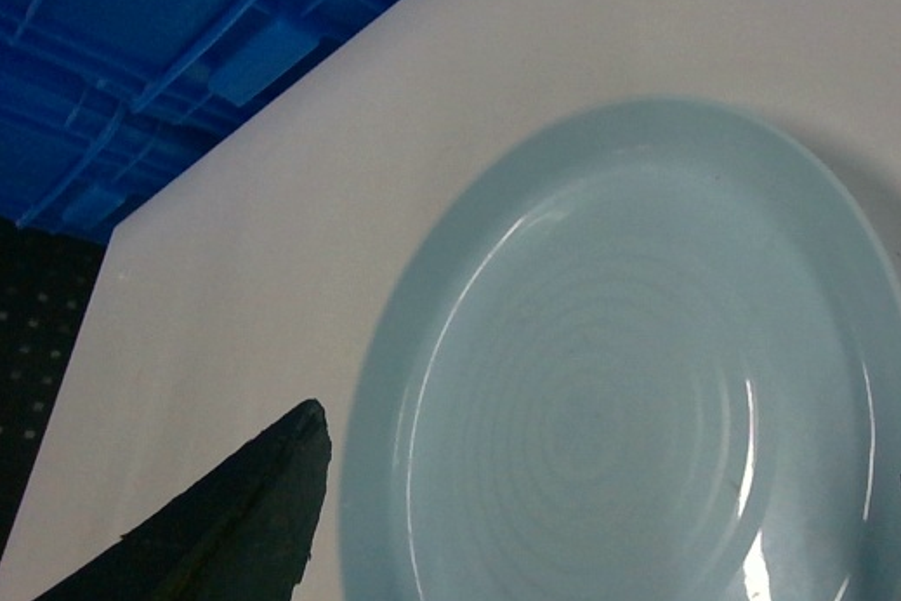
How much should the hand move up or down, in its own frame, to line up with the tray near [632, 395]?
down by 52 mm

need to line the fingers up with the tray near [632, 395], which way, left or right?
right

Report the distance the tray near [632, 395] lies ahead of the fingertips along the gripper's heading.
approx. 70 mm

